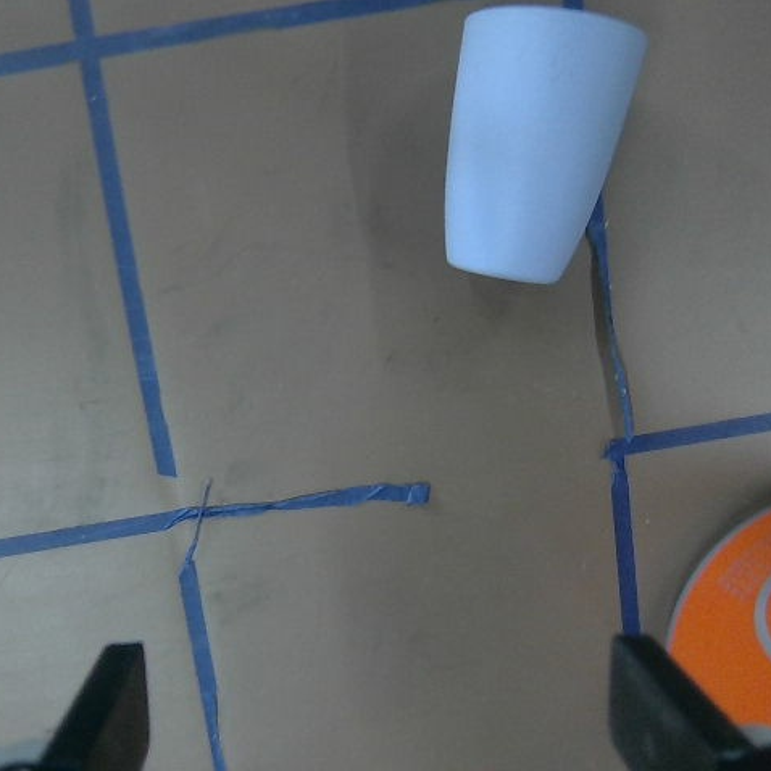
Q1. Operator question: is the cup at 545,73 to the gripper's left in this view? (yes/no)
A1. no

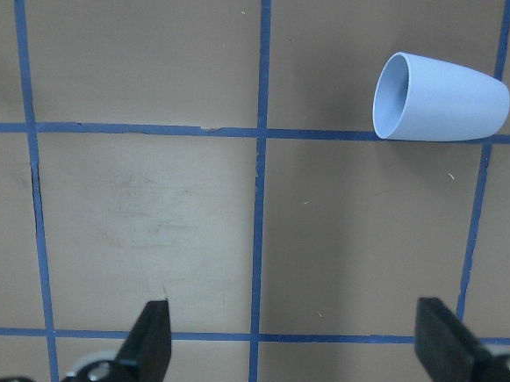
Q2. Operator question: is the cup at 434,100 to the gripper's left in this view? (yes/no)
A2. no

